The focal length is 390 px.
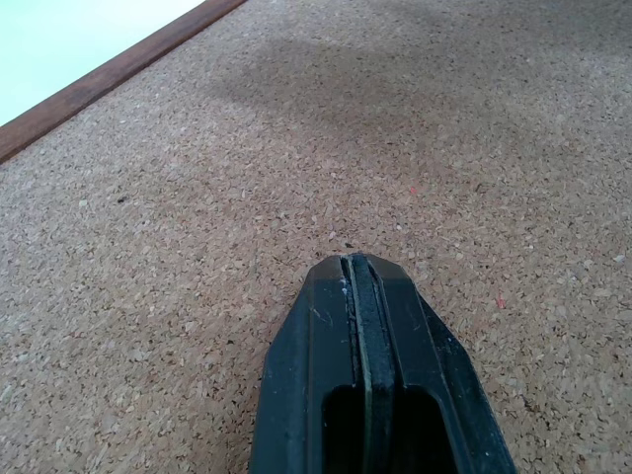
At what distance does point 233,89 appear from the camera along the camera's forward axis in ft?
0.555

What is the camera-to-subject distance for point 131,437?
0.088m

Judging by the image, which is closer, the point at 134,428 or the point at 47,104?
the point at 134,428

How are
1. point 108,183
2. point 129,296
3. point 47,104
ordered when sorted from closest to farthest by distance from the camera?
point 129,296, point 108,183, point 47,104

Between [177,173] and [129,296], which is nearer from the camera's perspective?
[129,296]

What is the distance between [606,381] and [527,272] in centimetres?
3.1

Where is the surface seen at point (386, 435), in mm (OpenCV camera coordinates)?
(11, 32, 61)

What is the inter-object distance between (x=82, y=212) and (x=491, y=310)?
0.132 metres

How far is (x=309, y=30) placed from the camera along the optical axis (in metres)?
0.196

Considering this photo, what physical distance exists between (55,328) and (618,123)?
0.652ft

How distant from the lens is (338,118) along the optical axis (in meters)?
0.153

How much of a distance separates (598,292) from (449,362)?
0.213 feet

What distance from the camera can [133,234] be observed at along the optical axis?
0.124 metres

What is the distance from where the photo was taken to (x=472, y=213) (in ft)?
0.396

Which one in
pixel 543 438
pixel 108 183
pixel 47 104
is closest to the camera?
pixel 543 438

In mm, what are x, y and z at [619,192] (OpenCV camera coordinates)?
(97, -15, 122)

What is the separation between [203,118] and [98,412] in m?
0.113

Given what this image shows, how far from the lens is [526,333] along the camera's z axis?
0.317 feet

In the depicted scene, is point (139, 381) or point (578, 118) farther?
point (578, 118)

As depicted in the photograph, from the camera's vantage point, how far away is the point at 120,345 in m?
0.102

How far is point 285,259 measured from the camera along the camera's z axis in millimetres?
115

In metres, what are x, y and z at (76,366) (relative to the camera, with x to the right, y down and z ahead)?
(-0.062, 0.033, 0.099)

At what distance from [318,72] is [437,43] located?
0.059 metres
